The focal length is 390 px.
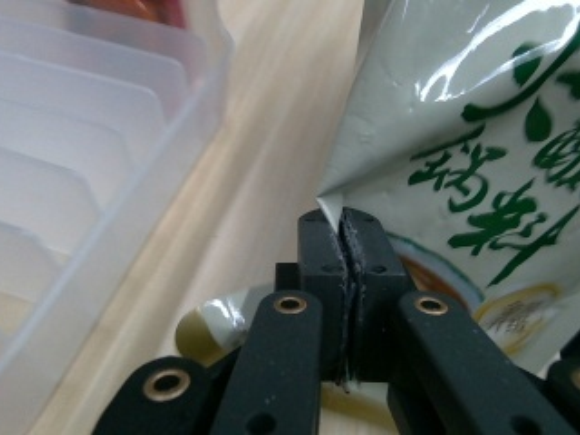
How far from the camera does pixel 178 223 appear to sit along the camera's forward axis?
0.20 m

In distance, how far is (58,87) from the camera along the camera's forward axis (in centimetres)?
23.4

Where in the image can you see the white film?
(495,145)

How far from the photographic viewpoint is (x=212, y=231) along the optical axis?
0.666 ft

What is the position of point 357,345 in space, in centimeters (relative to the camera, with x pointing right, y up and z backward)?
(1.4, -2.5, -7.8)

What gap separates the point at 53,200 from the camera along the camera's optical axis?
204 mm

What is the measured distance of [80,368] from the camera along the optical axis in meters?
0.16

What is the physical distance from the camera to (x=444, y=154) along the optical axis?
0.09 metres

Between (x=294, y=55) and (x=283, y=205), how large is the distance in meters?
0.16

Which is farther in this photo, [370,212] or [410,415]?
[370,212]

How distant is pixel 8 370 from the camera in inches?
4.40

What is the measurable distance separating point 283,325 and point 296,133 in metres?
0.20

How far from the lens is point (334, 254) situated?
83mm

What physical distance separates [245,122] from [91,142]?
0.303 ft

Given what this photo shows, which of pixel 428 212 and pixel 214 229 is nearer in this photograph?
pixel 428 212

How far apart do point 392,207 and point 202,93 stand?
132 millimetres

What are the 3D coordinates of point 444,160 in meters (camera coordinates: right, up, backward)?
(0.038, 0.014, -0.094)

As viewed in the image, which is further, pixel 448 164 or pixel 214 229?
pixel 214 229
